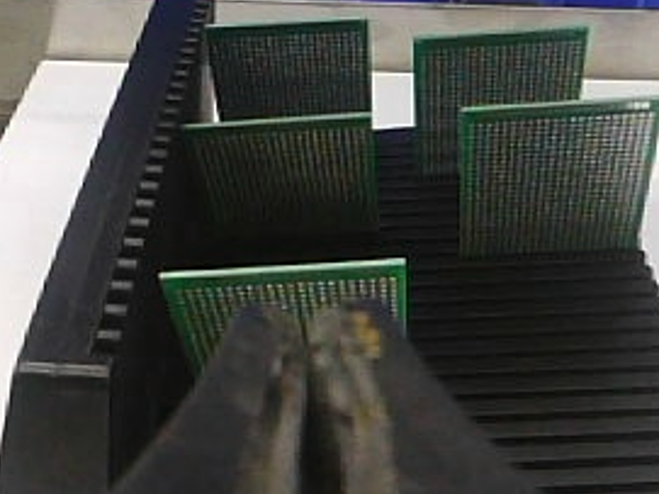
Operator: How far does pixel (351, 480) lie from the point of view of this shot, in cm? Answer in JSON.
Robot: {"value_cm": 9.3}
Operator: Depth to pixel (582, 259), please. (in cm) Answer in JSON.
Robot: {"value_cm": 40.9}
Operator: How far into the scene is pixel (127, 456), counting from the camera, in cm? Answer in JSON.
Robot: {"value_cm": 27.4}
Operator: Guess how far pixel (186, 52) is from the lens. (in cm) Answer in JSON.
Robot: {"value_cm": 39.7}
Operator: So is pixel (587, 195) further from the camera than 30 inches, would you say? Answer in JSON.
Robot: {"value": false}
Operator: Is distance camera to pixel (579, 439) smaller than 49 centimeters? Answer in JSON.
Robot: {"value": true}
